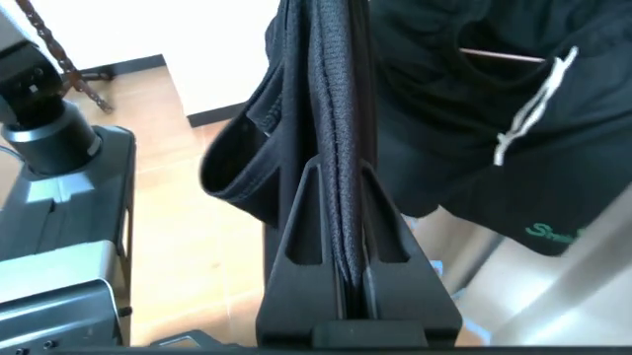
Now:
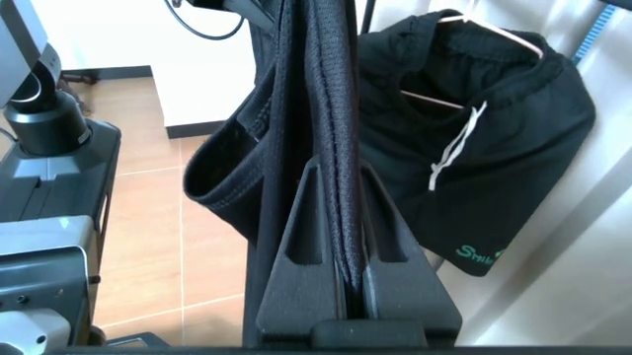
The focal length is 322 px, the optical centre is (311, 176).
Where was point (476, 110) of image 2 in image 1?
[561, 61]
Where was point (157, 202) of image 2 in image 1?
[188, 194]
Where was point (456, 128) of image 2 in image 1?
[533, 87]
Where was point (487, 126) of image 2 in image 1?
[578, 79]
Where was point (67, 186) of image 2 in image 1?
[83, 206]
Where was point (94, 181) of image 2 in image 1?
[111, 197]
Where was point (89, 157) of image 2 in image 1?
[102, 169]
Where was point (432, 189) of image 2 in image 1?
[497, 164]
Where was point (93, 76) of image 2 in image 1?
[109, 72]
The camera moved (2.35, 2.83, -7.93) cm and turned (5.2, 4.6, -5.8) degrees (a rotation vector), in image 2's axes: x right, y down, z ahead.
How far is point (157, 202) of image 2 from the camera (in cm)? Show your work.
In image 1: (188, 194)
Lens distortion: small
Corrected for the turn = (188, 194) rotated by (-5.2, -4.6, 5.8) degrees = (154, 210)
Disparity in y = 210 − 202 = 8 px, too small to triangulate
Depth by eye ≈ 148.4 cm
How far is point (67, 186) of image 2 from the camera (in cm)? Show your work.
In image 1: (83, 206)
Lens distortion: small
Corrected for the turn = (83, 206) rotated by (-5.2, -4.6, 5.8) degrees = (36, 212)
Disparity in x = 36 − 67 = -31 px
Pixels from centre = 36 − 311 = -275 px
Depth = (focal length × move right − pixels from centre × move ahead) ÷ disparity = (322 × 2.35 − (-275) × (-7.93)) ÷ (-31) = (756.7 − 2180.75) ÷ (-31) = -1424.05 ÷ (-31) = 45.9 cm
